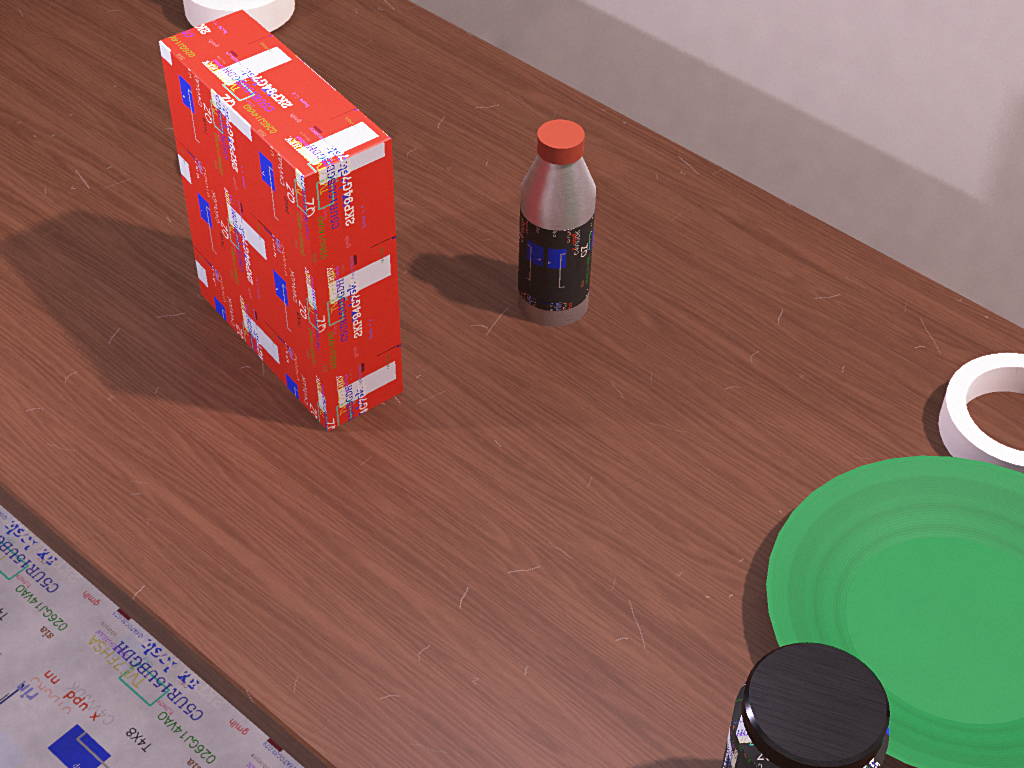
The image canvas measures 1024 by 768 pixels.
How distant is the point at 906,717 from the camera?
0.897 metres

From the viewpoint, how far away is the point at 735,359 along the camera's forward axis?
1099mm

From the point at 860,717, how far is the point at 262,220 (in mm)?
457

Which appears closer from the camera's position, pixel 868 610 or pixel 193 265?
pixel 868 610

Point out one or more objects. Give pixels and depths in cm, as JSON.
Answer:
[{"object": "box", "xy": [288, 214], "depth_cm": 93.6}]

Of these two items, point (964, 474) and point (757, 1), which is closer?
point (964, 474)

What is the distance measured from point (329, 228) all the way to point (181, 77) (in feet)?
0.466

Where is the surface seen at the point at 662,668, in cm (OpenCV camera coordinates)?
(8.6, 16.3, 92.6)

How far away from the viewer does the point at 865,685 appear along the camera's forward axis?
2.551 feet

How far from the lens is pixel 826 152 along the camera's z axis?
1.531 metres

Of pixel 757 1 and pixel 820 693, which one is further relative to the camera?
pixel 757 1

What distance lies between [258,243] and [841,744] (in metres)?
0.469

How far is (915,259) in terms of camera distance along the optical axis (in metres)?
1.528

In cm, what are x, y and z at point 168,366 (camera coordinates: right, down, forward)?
(-23.0, -1.2, 108.5)

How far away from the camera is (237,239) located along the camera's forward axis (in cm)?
102.4

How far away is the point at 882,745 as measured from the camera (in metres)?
0.775

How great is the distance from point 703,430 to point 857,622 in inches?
6.76

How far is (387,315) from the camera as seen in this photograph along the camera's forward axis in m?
1.013
